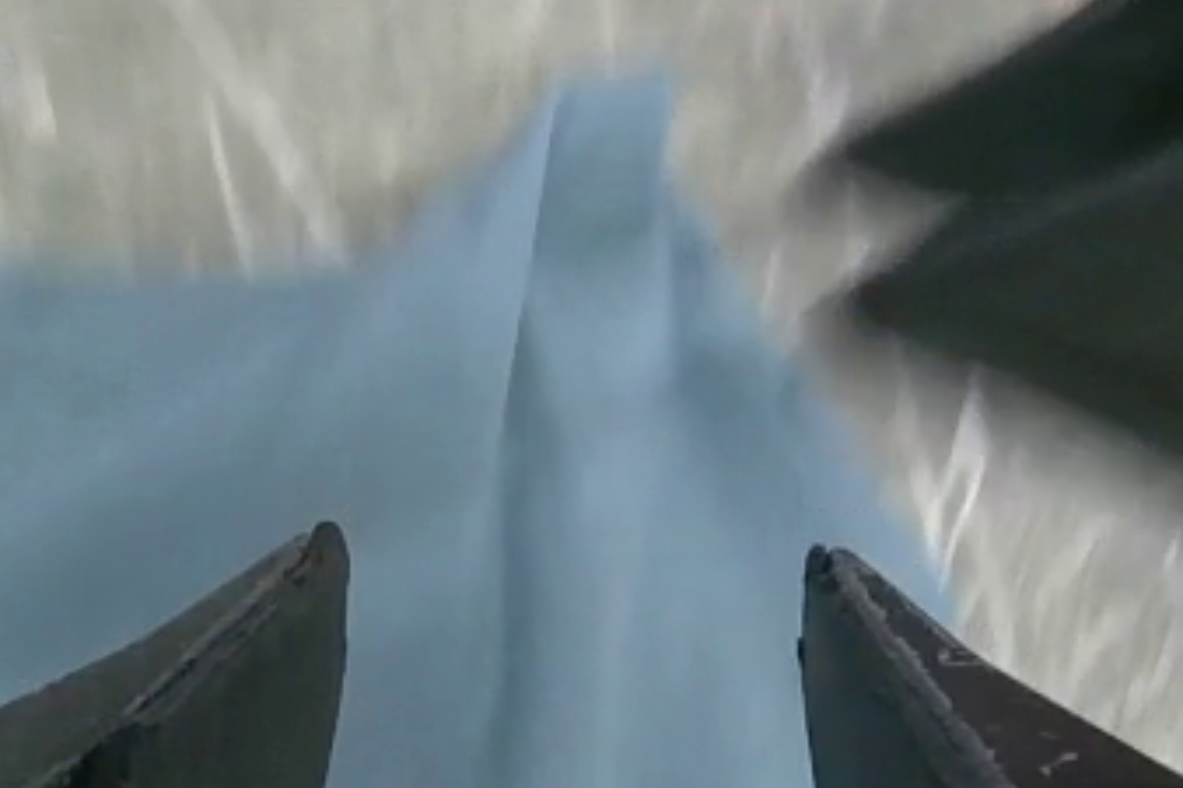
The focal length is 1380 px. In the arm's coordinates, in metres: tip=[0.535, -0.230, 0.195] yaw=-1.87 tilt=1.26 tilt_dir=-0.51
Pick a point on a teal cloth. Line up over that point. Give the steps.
Teal cloth: at (554, 436)
Spot straight below the gripper: (154, 709)
Gap right in the picture ≈ 0.094 m
Gap up in the picture ≈ 0.077 m
Picture right, in the arm's axes = (cos(yaw), sin(yaw)) = (cos(-1.87), sin(-1.87)) = (-0.295, -0.956)
Picture up, in the arm's axes = (-sin(yaw), cos(yaw)) = (0.956, -0.295)
Move = gap right × picture right + gap up × picture up = 0.094 × (-0.295, -0.956) + 0.077 × (0.956, -0.295) = (0.046, -0.113) m
Target = tip + move = (0.535, -0.230) + (0.046, -0.113) = (0.581, -0.343) m
Length of the move = √(0.046² + (-0.113)²) = 0.122 m
Lined up before moving (within 0.02 m)? 0.122 ≥ 0.02, so no
